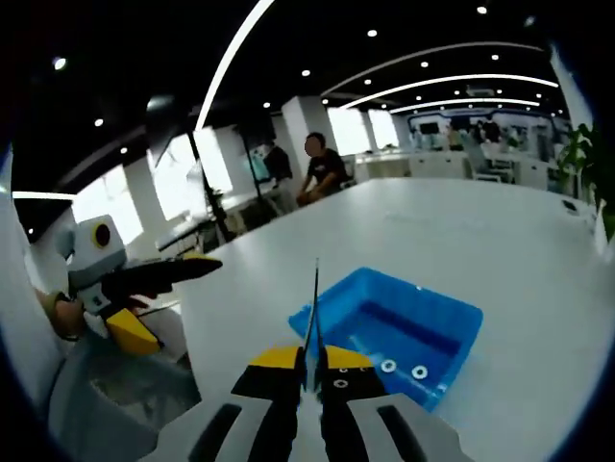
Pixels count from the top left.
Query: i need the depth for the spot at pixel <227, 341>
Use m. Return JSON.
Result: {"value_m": 0.27}
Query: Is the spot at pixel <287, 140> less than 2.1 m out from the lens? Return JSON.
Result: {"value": false}
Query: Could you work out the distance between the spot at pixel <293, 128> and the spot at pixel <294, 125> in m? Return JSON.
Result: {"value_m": 0.07}
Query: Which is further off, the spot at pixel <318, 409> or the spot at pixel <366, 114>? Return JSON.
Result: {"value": "spot at pixel <366, 114>"}
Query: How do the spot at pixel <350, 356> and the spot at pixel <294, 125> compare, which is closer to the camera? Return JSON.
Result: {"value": "spot at pixel <350, 356>"}
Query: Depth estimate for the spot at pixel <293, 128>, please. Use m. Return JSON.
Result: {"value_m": 3.48}
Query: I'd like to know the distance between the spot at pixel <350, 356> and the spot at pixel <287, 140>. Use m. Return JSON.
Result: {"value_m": 4.68}
